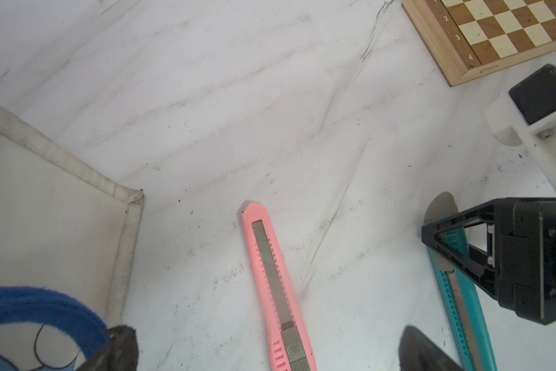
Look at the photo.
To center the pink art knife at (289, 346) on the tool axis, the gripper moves 1.5 cm to the right and 11.9 cm down.
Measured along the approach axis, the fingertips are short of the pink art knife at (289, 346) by 8.1 cm.
